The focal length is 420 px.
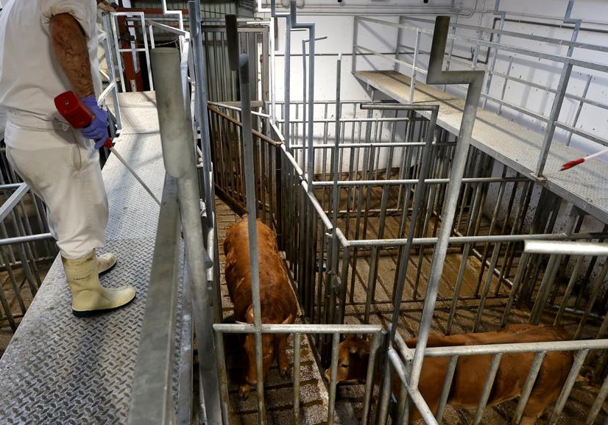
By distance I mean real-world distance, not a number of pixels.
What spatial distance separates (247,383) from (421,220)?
12.2 feet

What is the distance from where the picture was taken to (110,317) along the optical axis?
213 cm

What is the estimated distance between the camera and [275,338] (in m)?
3.34

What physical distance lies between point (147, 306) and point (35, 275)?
449 cm

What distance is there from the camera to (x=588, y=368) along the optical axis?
4047 mm

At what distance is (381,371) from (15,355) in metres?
1.87

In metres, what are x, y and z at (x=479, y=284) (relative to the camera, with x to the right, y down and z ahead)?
(2.10, 0.87, 5.19)

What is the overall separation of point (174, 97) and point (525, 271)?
17.2 ft

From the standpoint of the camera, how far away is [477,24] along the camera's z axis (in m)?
8.02

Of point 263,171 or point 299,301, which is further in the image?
point 263,171

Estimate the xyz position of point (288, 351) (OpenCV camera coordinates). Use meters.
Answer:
(-0.15, 1.27, 3.78)

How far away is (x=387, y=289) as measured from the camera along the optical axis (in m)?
4.97

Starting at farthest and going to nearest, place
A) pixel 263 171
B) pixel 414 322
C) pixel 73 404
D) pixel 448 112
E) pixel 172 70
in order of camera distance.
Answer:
1. pixel 448 112
2. pixel 263 171
3. pixel 414 322
4. pixel 73 404
5. pixel 172 70

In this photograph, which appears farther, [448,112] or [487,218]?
[487,218]

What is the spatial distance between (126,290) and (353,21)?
775 cm

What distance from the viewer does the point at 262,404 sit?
2.33 m

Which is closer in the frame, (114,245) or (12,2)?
(12,2)

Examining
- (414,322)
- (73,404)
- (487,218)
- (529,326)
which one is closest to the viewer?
(73,404)

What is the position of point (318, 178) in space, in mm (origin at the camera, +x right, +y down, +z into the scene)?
(320, -825, 10112)

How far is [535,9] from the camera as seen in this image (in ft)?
21.8

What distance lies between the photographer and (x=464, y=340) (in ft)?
9.90

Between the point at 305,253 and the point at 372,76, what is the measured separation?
18.9ft

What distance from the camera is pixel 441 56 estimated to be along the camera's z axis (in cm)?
108
